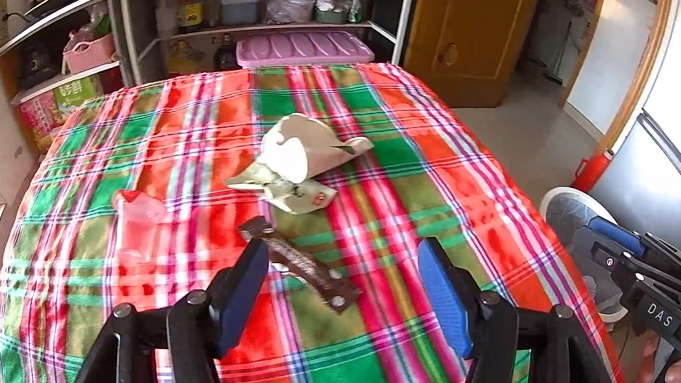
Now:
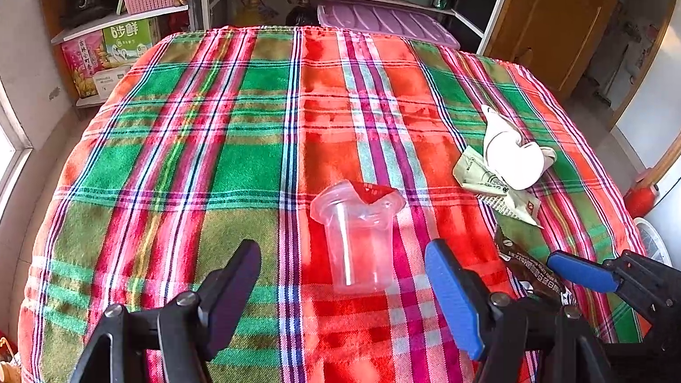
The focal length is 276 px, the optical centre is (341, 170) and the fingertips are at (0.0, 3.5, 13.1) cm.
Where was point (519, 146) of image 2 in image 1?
[280, 145]
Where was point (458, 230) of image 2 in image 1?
[227, 222]
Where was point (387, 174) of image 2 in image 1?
[183, 186]
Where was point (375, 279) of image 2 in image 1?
[150, 253]
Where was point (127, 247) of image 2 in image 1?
[47, 245]
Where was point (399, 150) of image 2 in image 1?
[199, 167]
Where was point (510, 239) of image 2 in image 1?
[275, 227]
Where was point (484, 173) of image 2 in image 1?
[271, 174]
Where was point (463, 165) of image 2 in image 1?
[251, 170]
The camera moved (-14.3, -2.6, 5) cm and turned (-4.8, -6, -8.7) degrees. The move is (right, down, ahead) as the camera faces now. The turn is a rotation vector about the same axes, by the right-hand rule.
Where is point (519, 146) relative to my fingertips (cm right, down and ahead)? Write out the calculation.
Same point in image 1: (280, 145)
Lens distortion: too large to triangulate
Depth ≈ 15.9 cm
Right of the camera ≈ 12.1 cm
Down from the camera ≈ -1.6 cm
Offset = (right, down, depth) - fingertips = (12.1, -1.6, 15.9) - (0.0, 3.5, 13.1) = (12.1, -5.1, 2.8) cm
Would the fingertips close on that exact spot? no
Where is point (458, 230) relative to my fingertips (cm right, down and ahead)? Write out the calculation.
Same point in image 1: (227, 222)
Lens distortion: too large to triangulate
Depth ≈ 15.7 cm
Right of the camera ≈ 7.2 cm
Down from the camera ≈ 3.7 cm
Offset = (right, down, depth) - fingertips = (7.2, 3.7, 15.7) - (0.0, 3.5, 13.1) = (7.2, 0.2, 2.6) cm
Would the fingertips close on that exact spot? no
